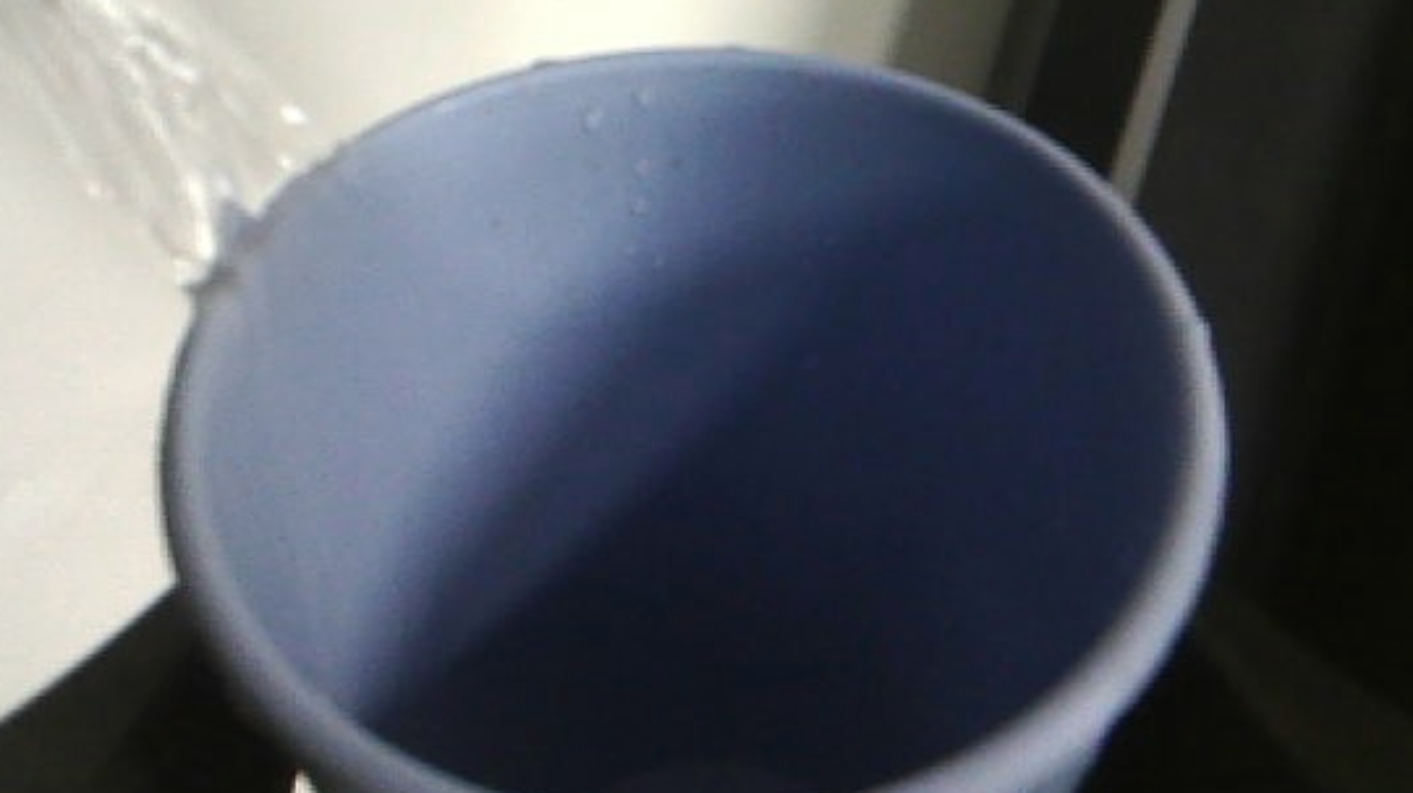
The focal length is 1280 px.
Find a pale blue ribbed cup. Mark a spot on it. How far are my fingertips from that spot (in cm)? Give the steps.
Where the fingertips would meet: pixel (710, 606), depth ~ 11.7 cm
Pale blue ribbed cup: pixel (697, 443), depth ~ 16.4 cm
Forward = object depth - fingertip depth = 16.4 - 11.7 = 4.7 cm
Right of the fingertips ~ -0.1 cm
Down from the fingertips ~ -0.8 cm
Straight-line distance = sqrt(forward**2 + right**2 + down**2) = sqrt(4.7**2 + (-0.1)**2 + (-0.8)**2) = 4.8 cm
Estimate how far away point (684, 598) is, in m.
0.172
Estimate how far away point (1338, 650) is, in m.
0.298
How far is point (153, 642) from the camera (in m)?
0.089
